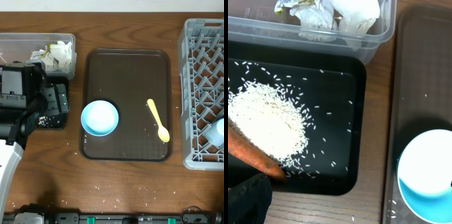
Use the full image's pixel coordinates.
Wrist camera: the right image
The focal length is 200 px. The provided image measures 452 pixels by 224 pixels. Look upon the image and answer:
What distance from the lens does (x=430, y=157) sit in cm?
29.1

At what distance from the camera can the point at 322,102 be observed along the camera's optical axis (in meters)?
0.312

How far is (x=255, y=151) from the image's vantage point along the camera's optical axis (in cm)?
28.2

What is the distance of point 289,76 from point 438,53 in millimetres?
251

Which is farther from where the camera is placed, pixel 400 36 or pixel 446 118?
pixel 400 36

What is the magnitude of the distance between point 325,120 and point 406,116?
127mm

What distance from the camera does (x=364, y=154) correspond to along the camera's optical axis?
0.990 ft

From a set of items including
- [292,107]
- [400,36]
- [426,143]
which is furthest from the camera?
[400,36]

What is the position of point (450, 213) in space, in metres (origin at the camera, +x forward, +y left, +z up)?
(0.255, -0.148, -0.137)

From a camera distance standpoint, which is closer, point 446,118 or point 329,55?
point 329,55

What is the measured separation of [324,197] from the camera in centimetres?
29.0

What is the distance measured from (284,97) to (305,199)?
150 millimetres

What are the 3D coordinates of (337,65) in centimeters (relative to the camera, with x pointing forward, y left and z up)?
(30.9, 0.4, 7.0)

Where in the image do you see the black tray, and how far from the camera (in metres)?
[333, 143], 0.301 metres

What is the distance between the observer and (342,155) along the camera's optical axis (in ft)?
0.977

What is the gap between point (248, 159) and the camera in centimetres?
27.6

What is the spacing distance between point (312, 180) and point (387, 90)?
177 millimetres

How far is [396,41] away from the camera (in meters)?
0.335
